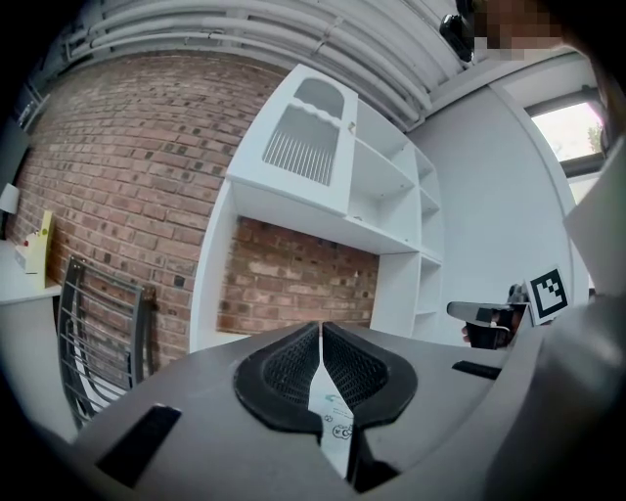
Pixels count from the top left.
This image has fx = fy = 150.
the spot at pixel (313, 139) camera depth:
14.1 in
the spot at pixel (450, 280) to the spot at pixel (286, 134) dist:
37.3 in
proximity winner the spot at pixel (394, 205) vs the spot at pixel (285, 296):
the spot at pixel (285, 296)
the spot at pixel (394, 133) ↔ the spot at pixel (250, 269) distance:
38.8 in
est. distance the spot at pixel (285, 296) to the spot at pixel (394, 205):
27.1 in
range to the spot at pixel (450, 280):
24.1 in
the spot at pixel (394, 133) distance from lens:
24.7 in
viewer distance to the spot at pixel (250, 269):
21.8 in
